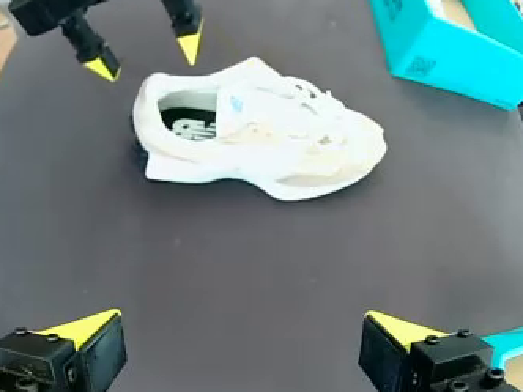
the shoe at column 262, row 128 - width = 12.4 centimetres.
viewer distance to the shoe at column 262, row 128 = 30.0 centimetres.
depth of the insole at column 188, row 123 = 36.0 centimetres.
